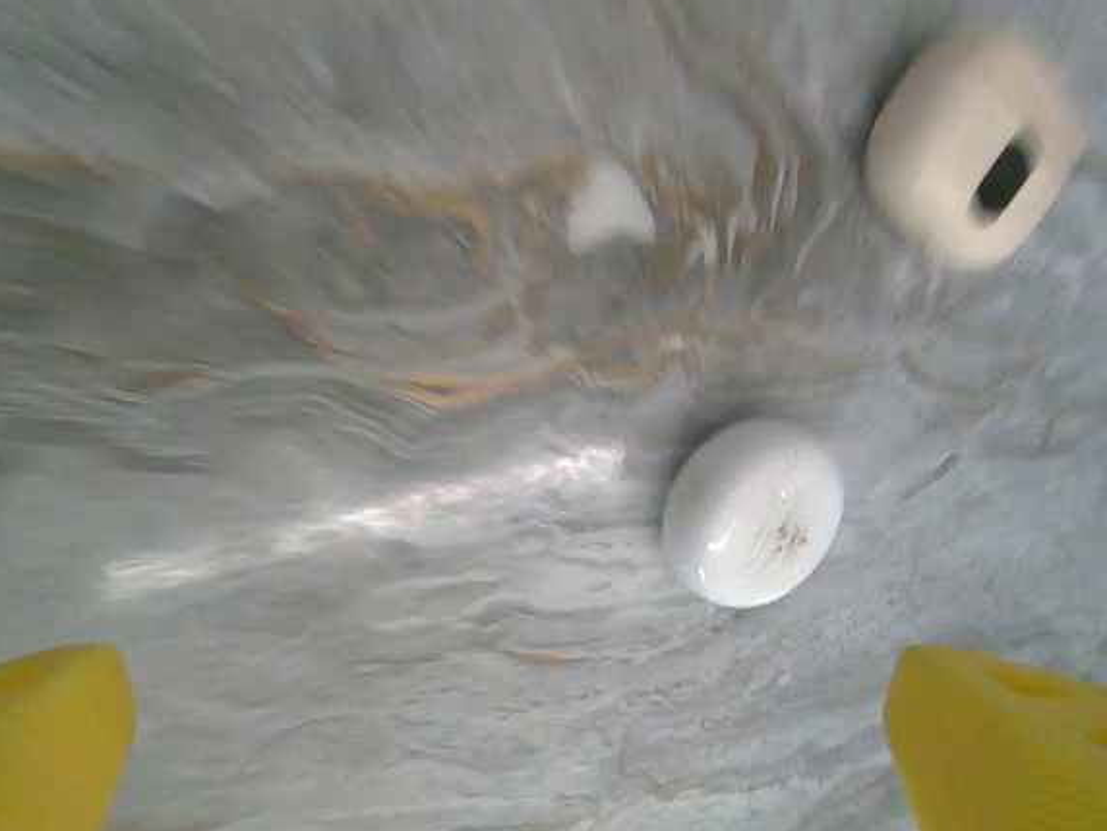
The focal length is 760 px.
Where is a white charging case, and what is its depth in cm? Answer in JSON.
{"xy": [976, 136], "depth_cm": 16.5}
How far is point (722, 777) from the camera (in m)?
0.250
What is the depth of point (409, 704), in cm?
18.6
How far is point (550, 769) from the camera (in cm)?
21.5
